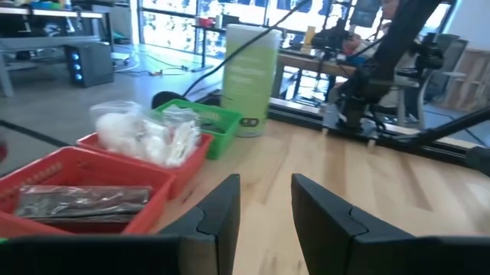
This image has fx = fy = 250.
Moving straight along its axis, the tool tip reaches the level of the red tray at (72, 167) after 18.1 cm.
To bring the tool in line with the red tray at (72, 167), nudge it left.
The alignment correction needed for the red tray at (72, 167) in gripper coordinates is 23.0 cm left and 8.3 cm down.
